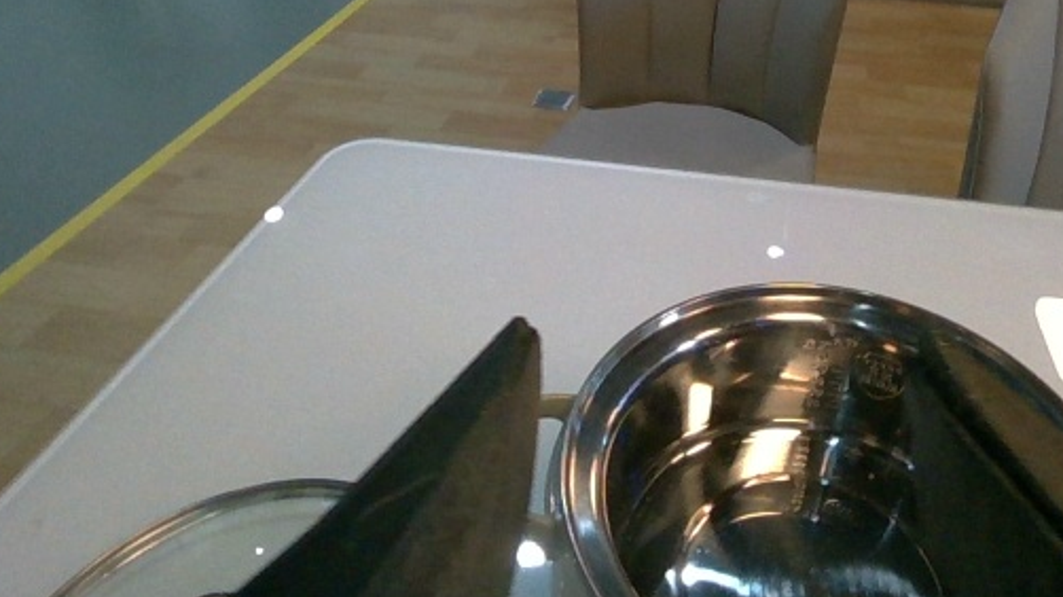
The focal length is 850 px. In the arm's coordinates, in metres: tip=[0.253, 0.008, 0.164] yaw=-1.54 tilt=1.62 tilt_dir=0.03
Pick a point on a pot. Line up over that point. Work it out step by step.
Pot: pixel (795, 502)
Where the gripper would land: below the image
Gap right in the image ≈ 0.080 m
Gap up in the image ≈ 0.235 m
Image right, in the arm's axes = (cos(yaw), sin(yaw)) = (cos(-1.54), sin(-1.54)) = (0.031, -1.000)
Image up, in the arm's axes = (-sin(yaw), cos(yaw)) = (1.000, 0.031)
Move = gap right · image right + gap up · image up = 0.080 · (0.031, -1.000) + 0.235 · (1.000, 0.031) = (0.237, -0.073) m
Goal = tip + move = (0.253, 0.008) + (0.237, -0.073) = (0.490, -0.065) m
Distance to move = √(0.237² + (-0.073)²) = 0.248 m
Lined up already (within 0.02 m)? 0.248 ≥ 0.02, so no
